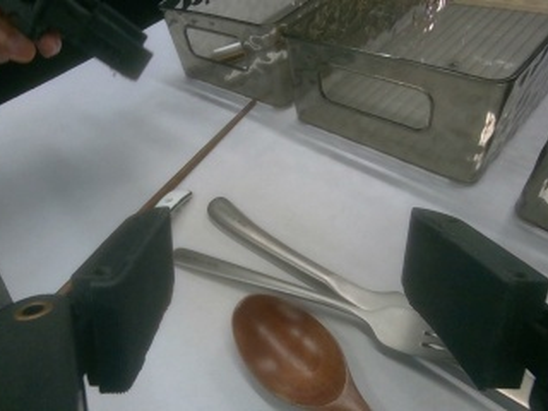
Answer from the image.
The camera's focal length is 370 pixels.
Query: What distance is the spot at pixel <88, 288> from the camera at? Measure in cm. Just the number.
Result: 6.4
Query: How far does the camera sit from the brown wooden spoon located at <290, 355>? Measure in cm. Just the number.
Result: 17.1
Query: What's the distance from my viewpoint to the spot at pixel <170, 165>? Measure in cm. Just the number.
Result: 31.1
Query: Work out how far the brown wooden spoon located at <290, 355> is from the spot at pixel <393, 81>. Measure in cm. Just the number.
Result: 16.9
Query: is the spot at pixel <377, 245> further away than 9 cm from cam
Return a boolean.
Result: true
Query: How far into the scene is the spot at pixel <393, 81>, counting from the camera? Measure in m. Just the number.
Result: 0.230
